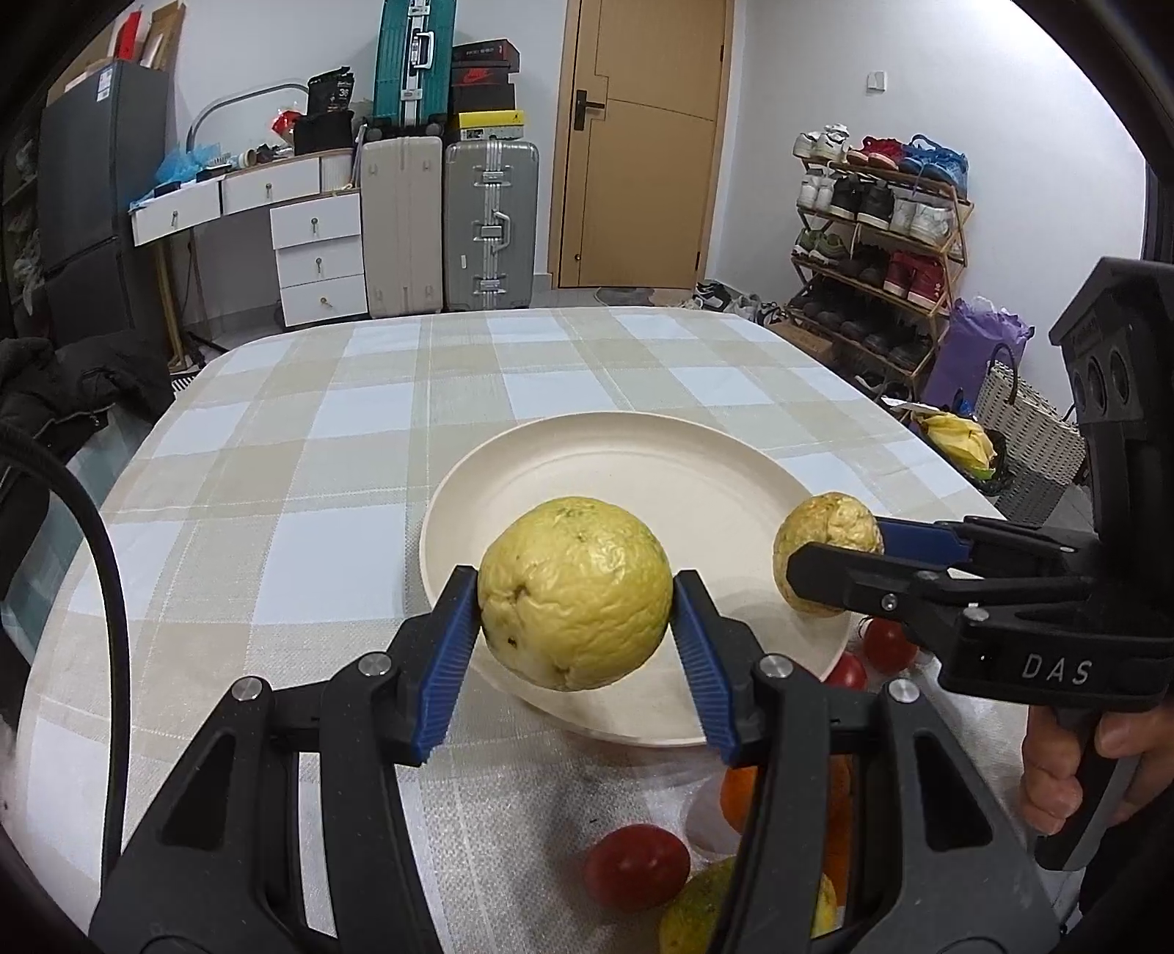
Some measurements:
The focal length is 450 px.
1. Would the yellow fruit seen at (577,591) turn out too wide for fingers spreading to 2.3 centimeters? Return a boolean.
True
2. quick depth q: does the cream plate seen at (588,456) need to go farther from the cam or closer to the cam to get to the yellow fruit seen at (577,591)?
Closer
